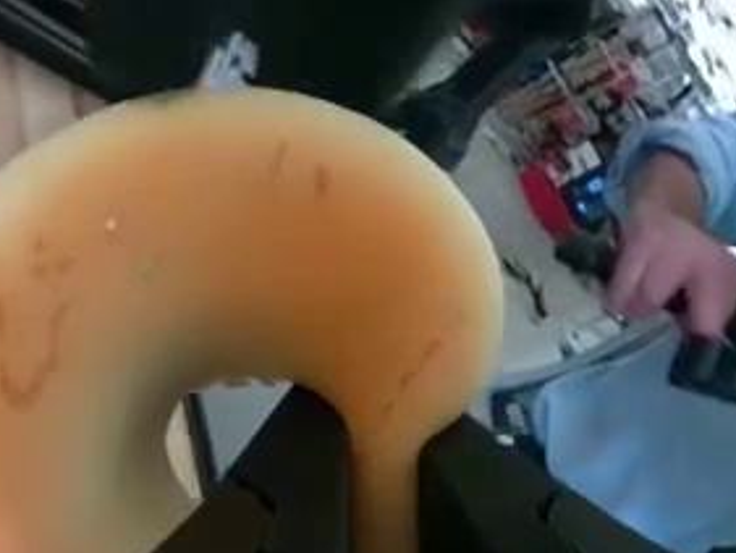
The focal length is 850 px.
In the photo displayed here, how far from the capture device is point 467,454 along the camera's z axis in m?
0.082

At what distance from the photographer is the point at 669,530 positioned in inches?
27.64

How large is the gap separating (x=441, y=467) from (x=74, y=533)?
0.042m

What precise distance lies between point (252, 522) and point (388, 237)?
0.118ft

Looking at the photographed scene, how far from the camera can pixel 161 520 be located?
9.9 centimetres

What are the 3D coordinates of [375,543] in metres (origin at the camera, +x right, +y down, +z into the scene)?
(0.001, 0.027, 0.086)

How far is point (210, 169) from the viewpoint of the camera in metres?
0.090

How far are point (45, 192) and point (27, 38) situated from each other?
492 mm

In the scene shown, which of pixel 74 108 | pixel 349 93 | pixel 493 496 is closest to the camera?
pixel 493 496

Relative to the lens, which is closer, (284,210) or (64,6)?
(284,210)

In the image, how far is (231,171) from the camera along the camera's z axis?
0.090 m

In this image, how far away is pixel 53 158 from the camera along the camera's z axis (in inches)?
3.60

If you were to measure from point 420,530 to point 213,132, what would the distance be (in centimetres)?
4.6

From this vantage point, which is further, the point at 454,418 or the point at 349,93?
the point at 349,93

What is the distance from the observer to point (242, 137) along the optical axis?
9.0 cm

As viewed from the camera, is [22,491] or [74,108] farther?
[74,108]

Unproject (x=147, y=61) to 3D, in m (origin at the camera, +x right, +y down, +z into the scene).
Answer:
(-0.024, -0.023, 0.090)

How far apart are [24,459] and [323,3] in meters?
0.091

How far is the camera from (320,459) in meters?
0.080

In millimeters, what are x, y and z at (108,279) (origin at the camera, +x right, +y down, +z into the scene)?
(-28, 0, 90)

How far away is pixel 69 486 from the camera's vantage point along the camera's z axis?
92 mm

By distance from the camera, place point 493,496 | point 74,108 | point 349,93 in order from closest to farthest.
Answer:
point 493,496, point 349,93, point 74,108
